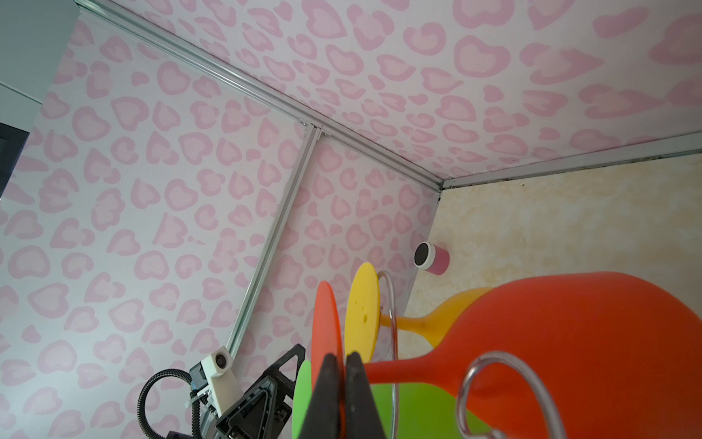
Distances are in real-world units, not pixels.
the spot at (x=456, y=131) to the spot at (x=455, y=41) straight line - 21.0 cm
the spot at (x=146, y=234) z distance from camera - 61.7 cm
distance the spot at (x=453, y=52) to the spot at (x=660, y=347) - 37.5 cm
distance camera to the spot at (x=456, y=131) - 55.0 cm
range to the spot at (x=116, y=126) - 59.1 cm
the spot at (x=455, y=41) distance from viewpoint - 36.1 cm
